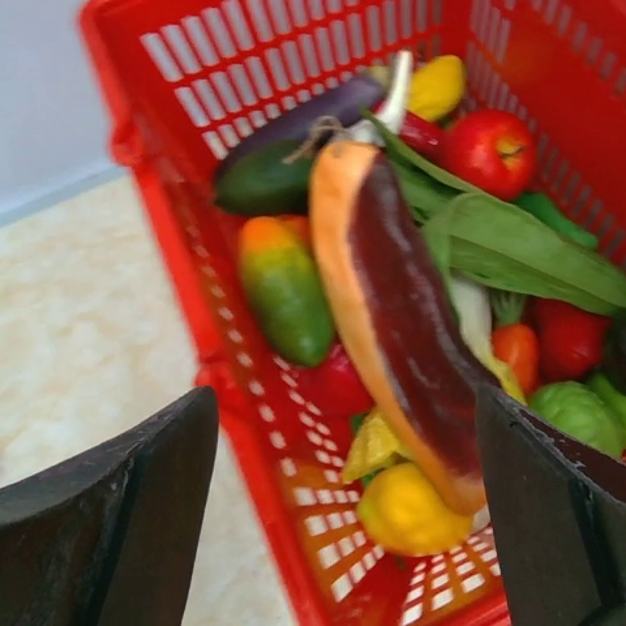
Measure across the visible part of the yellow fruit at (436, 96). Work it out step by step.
True span ≈ 5.6 cm
Opposite edges: (436, 58), (436, 119)
Apparent span = 119 - 58 = 61 px
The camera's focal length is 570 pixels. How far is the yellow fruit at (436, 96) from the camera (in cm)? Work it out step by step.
Depth = focal length × true span / apparent span = 570 × 5.6 / 61 = 52.3 cm
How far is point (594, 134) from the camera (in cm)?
40.8
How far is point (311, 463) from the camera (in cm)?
32.6
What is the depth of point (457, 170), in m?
0.450
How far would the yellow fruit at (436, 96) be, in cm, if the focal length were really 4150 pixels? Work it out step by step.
Depth = focal length × true span / apparent span = 4150 × 5.6 / 61 = 381.0 cm
